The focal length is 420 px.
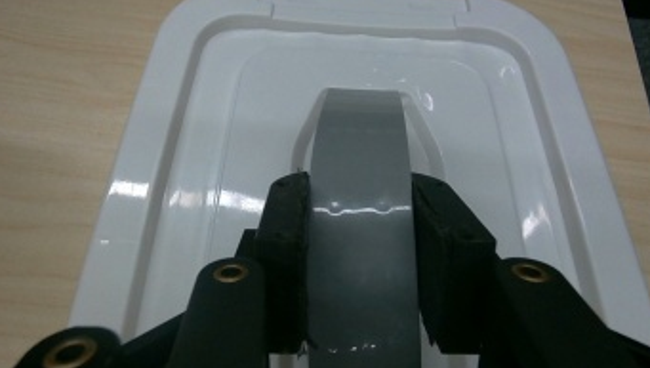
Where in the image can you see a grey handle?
(359,151)

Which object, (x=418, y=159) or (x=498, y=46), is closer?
(x=418, y=159)

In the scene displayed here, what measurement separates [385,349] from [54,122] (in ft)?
0.53

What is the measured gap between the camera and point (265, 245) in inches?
2.94

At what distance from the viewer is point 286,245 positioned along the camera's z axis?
0.243 feet

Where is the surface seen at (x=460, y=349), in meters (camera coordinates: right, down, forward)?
(0.026, 0.032, 0.080)

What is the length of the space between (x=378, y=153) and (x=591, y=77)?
139 millimetres

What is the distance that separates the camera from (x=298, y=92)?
0.584ft

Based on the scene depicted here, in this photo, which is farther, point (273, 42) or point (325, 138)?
point (273, 42)

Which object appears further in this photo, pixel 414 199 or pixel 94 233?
pixel 94 233

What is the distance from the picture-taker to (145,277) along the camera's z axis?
0.476 ft

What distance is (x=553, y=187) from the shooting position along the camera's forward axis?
16.0cm

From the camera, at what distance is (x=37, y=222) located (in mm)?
152

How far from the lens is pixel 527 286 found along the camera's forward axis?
0.219 feet

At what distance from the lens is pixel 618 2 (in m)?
0.20

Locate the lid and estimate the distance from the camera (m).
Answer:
(203, 142), 0.167 m

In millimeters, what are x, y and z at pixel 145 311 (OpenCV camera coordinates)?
(-61, 43, 140)

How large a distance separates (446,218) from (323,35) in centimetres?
13.7

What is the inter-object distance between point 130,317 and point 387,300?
0.318 feet
